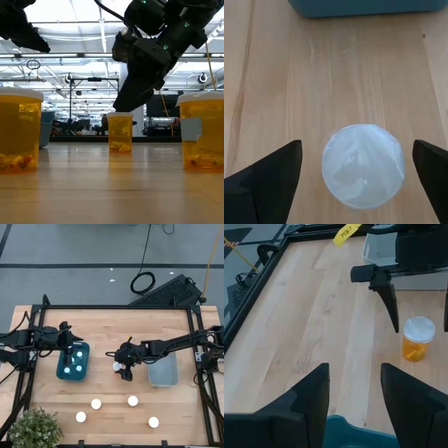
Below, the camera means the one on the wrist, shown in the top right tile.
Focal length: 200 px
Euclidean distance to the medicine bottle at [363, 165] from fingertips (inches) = 0.4
